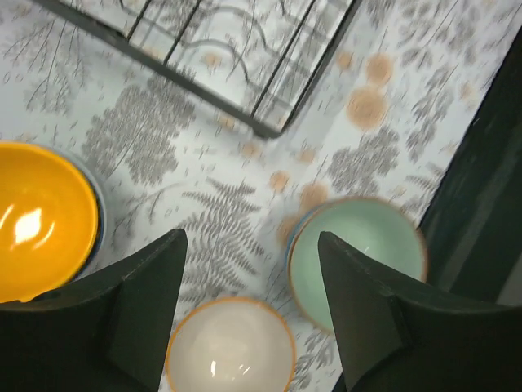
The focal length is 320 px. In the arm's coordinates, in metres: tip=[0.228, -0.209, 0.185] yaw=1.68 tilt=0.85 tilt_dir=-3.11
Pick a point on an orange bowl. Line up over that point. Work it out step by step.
Orange bowl: at (42, 221)
Where the gripper would land: (238, 212)
Gap right in the image ≈ -0.156 m
Gap up in the image ≈ -0.004 m
Image right, in the arm's axes = (cos(yaw), sin(yaw)) = (cos(1.68), sin(1.68)) = (-0.109, 0.994)
Image up, in the arm's axes = (-sin(yaw), cos(yaw)) = (-0.994, -0.109)
Move = gap right × image right + gap up × image up = -0.156 × (-0.109, 0.994) + (-0.004) × (-0.994, -0.109) = (0.021, -0.155) m
Goal = tip + move = (0.228, -0.209) + (0.021, -0.155) = (0.249, -0.364) m
Length of the move = √(0.021² + (-0.155)²) = 0.156 m
Lined up before moving (within 0.02 m)? 0.156 ≥ 0.02, so no
